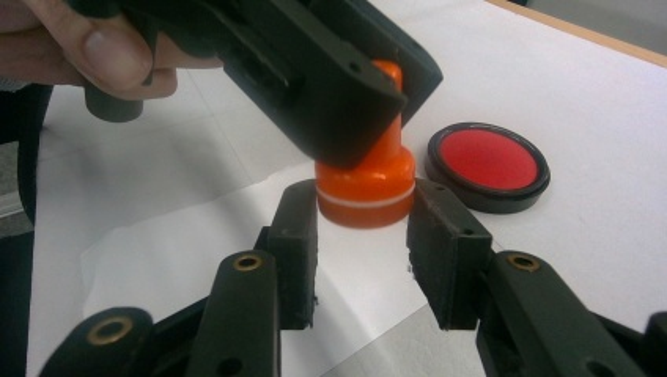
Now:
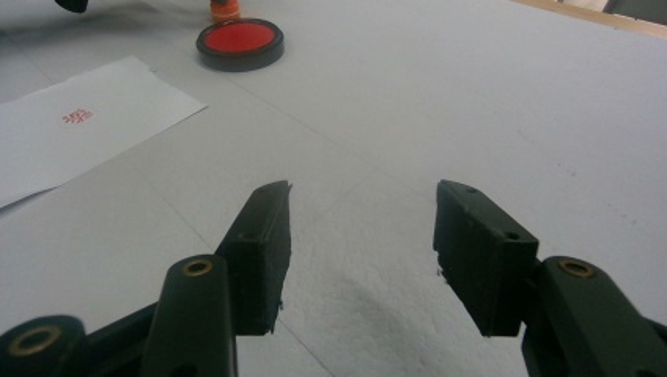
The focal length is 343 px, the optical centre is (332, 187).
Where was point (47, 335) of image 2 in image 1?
on the gripper
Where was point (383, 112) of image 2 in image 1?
out of view
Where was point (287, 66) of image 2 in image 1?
[555, 217]
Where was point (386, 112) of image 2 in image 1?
out of view
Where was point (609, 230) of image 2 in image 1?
out of view
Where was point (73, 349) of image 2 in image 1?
on the gripper
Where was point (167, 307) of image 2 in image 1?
on the gripper
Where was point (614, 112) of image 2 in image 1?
out of view
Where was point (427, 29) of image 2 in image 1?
out of view
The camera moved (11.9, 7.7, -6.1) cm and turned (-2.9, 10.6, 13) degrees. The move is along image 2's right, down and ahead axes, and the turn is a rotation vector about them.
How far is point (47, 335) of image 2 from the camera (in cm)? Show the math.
Match in image 1: it moves with the camera, so can't triangulate
Depth ~ 5.3 cm
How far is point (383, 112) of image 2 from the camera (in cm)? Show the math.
Match in image 1: out of view, so can't triangulate
Depth ~ 22.4 cm
